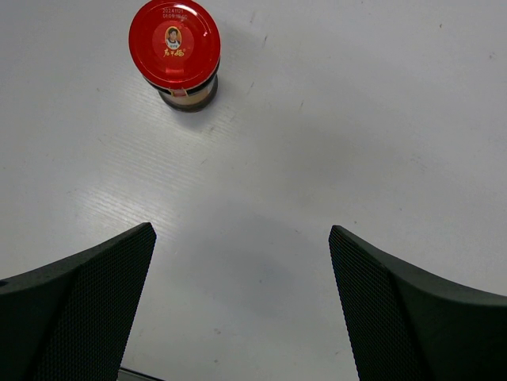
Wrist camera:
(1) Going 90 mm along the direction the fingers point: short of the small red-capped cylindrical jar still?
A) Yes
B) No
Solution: A
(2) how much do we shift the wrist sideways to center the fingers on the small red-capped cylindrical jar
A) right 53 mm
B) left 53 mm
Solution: B
